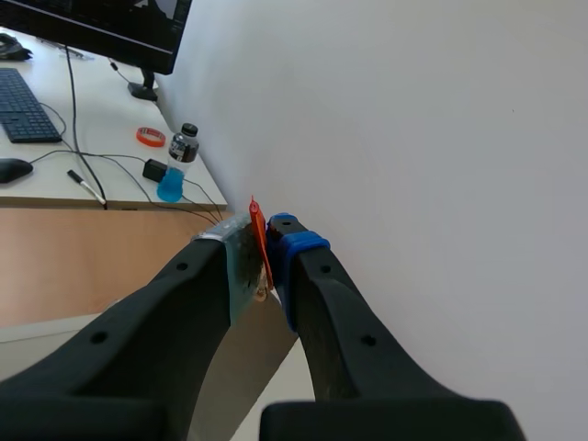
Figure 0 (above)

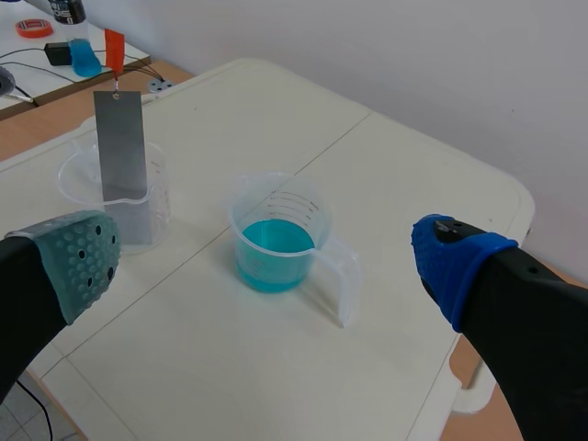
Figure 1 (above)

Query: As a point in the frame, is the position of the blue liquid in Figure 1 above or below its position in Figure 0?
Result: Above.
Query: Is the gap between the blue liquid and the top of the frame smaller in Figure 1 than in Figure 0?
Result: Yes.
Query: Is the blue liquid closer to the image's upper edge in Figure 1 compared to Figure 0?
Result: Yes.
